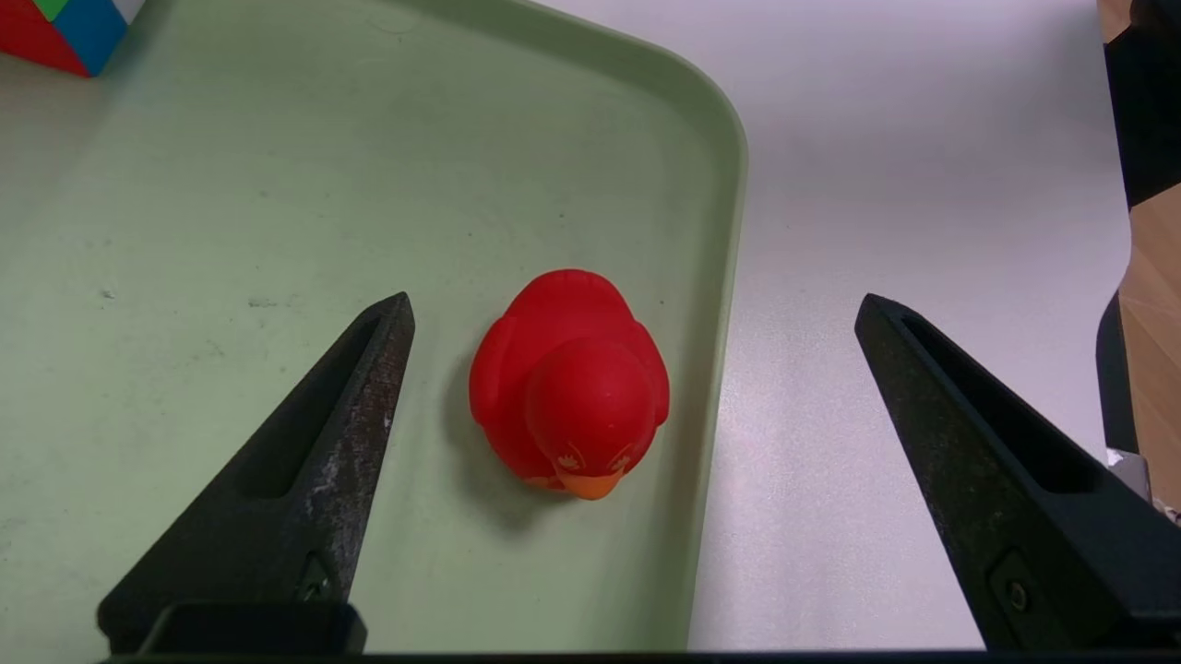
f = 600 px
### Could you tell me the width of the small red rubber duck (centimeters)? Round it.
Somewhere near 4 cm.

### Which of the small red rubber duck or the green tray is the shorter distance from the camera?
the small red rubber duck

